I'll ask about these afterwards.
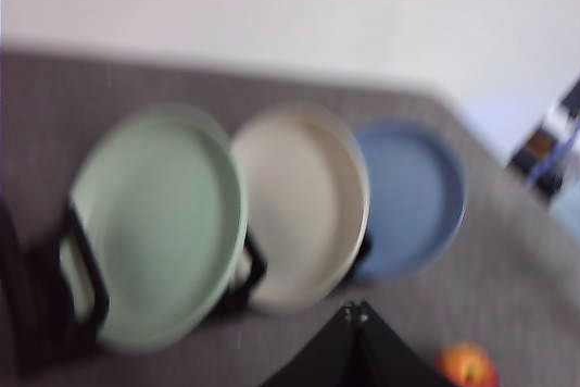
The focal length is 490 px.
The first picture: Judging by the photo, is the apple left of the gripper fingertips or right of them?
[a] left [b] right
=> b
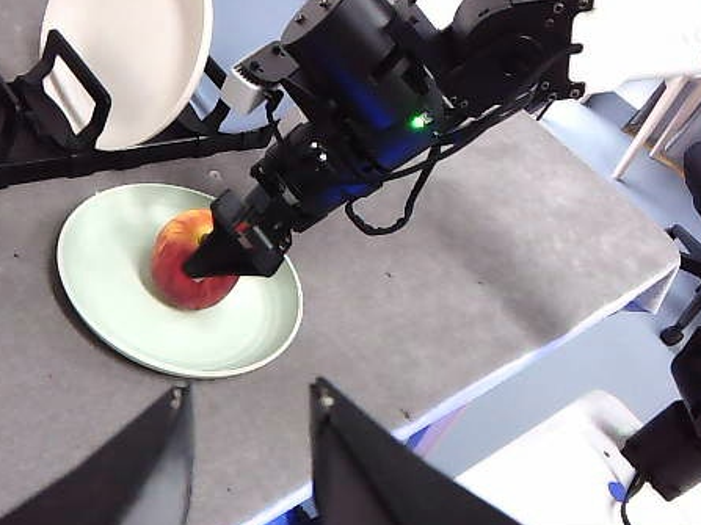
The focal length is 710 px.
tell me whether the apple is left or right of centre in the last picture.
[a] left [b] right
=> a
